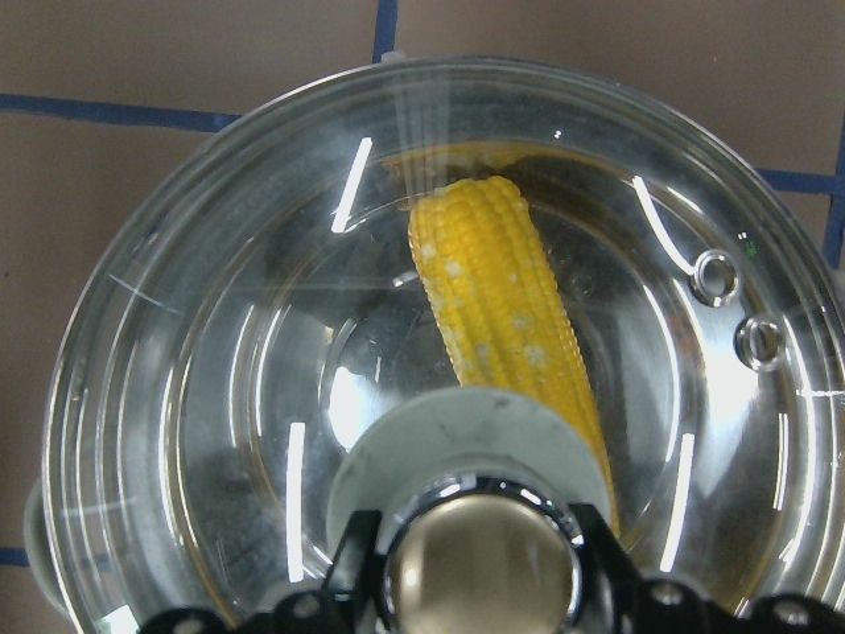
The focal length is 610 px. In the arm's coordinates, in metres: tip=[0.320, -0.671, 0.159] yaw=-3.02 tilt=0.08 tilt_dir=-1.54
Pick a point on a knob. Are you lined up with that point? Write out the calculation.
Knob: at (483, 581)
Where the gripper would land: (470, 538)
Gap right in the image ≈ 0.000 m
Gap up in the image ≈ 0.007 m (as if seen from straight overhead; perspective puts the point's pixel below the landing spot)
Image right, in the arm's axes = (cos(yaw), sin(yaw)) = (cos(-3.02), sin(-3.02)) = (-0.993, -0.121)
Image up, in the arm's axes = (-sin(yaw), cos(yaw)) = (0.121, -0.993)
Move = gap right · image right + gap up · image up = 0.000 · (-0.993, -0.121) + 0.007 · (0.121, -0.993) = (0.001, -0.007) m
New position = tip + move = (0.320, -0.671) + (0.001, -0.007) = (0.321, -0.678) m
Length of the move = √(0.001² + (-0.007)²) = 0.007 m
Lined up (within 0.02 m)? 0.007 < 0.02, so yes
